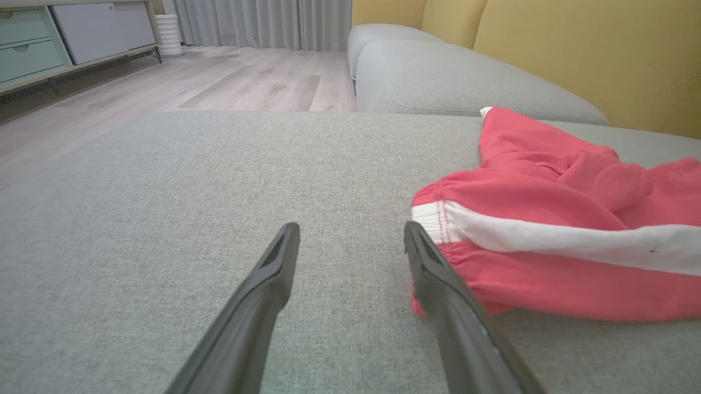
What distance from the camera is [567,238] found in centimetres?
12.4

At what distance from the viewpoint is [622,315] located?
0.132 meters

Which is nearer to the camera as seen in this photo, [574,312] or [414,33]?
[574,312]

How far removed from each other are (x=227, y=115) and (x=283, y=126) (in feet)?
0.328

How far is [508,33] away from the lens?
3.601 feet

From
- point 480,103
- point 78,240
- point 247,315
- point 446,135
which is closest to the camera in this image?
point 247,315

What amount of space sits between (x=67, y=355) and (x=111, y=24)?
2604 millimetres

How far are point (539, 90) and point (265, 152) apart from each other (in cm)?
70.2

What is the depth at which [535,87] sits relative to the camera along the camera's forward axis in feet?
2.138

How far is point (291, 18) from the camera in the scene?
120.02 inches

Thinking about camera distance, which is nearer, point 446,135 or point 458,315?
point 458,315

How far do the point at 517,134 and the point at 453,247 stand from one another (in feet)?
0.628

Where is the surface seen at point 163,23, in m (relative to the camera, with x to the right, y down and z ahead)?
(-1.737, -1.729, 2.391)

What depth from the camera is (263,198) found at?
211mm

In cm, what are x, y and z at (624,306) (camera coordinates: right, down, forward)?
(14.3, 5.1, 13.3)

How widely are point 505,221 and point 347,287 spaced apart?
0.294ft

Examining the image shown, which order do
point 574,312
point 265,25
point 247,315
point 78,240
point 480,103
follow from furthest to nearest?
point 265,25 > point 480,103 > point 78,240 > point 574,312 > point 247,315

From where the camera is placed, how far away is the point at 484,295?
0.119 metres

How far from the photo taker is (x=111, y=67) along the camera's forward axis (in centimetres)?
216.5

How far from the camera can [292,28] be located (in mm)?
3107

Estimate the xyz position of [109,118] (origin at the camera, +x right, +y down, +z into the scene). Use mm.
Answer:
(-1213, -460, 1301)

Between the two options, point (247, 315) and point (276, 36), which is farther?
point (276, 36)

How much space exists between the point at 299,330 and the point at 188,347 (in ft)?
0.180
